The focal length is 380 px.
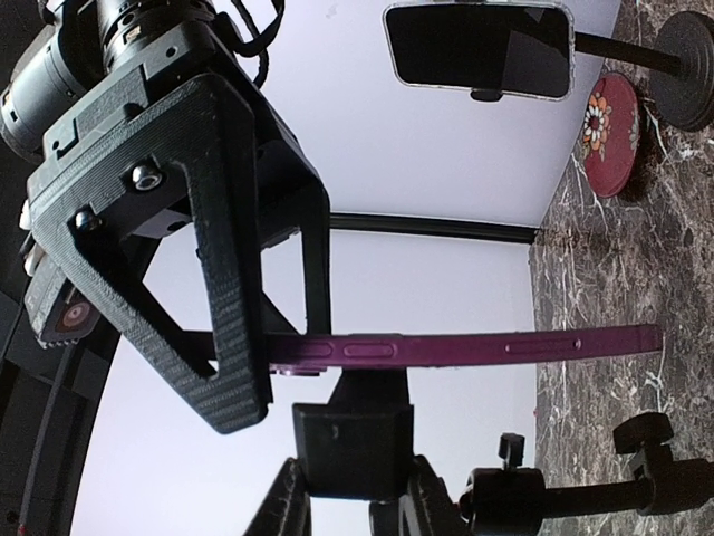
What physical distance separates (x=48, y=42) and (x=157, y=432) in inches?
30.63

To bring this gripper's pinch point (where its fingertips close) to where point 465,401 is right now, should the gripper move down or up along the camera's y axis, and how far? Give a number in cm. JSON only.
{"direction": "down", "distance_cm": 19.6}

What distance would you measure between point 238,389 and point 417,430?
65.9 cm

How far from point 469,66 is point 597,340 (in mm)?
246

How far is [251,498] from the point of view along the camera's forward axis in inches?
24.30

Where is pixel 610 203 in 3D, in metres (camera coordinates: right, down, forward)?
(0.336, -0.084, 0.405)

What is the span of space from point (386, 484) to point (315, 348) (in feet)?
0.116

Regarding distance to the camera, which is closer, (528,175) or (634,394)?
(634,394)

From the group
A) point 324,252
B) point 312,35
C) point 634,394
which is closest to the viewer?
point 324,252

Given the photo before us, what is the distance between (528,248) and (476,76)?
661 millimetres

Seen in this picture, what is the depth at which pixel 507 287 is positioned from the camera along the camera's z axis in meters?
0.785

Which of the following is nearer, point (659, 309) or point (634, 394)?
point (659, 309)

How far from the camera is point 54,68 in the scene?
0.400 ft

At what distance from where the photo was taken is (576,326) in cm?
49.5

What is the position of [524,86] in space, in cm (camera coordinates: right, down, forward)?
(13.1, -13.5, 24.1)

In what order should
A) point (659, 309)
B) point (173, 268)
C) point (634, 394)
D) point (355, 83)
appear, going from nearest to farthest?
1. point (659, 309)
2. point (634, 394)
3. point (355, 83)
4. point (173, 268)

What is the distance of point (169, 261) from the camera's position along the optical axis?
922mm

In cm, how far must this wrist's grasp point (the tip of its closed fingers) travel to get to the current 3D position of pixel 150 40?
15.4

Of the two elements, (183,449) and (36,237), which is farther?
(183,449)

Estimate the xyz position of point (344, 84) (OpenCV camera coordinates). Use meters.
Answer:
(-0.006, -0.314, 0.599)

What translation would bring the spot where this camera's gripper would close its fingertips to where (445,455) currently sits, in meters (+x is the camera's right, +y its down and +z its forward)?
(0.176, 0.284, 0.536)

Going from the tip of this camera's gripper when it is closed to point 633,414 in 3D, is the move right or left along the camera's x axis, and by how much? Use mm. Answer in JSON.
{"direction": "right", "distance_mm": 296}

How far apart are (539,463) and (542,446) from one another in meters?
0.032

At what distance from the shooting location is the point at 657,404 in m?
0.264

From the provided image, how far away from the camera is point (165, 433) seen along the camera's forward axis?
2.274 feet

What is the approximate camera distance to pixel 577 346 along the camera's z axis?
0.275 feet

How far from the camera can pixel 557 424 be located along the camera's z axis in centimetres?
50.3
